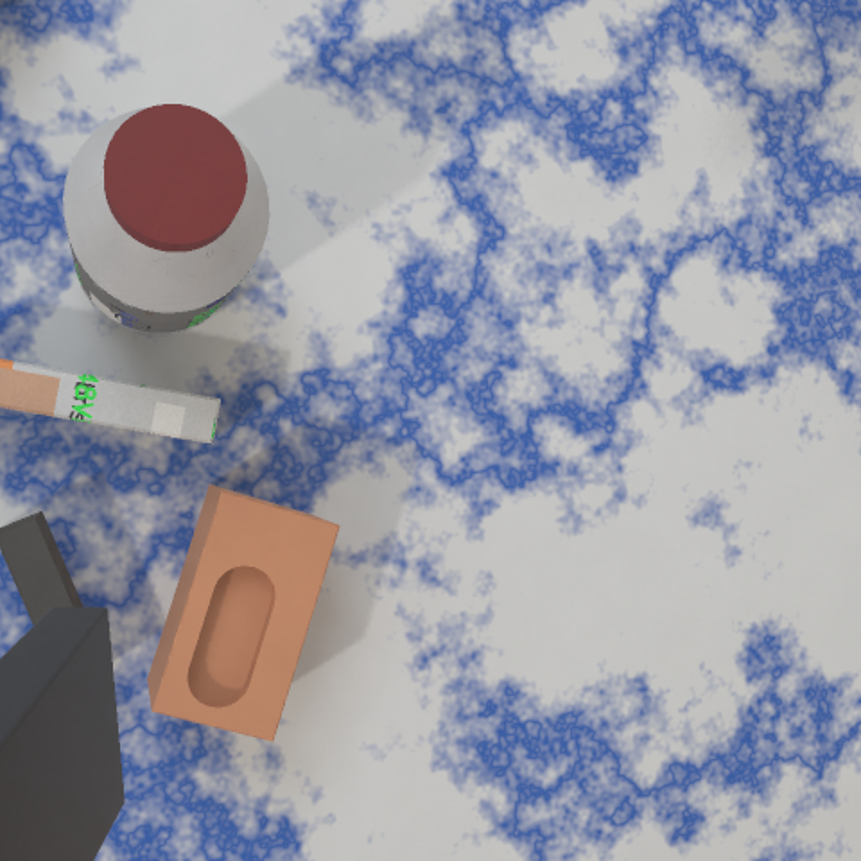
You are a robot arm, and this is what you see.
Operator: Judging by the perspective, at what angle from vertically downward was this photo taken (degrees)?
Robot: About 14 degrees.
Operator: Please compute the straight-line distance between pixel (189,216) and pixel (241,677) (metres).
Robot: About 0.151 meters.
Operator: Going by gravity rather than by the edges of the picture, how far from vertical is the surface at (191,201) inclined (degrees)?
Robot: About 90 degrees.
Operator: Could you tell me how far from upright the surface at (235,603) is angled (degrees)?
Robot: About 90 degrees.
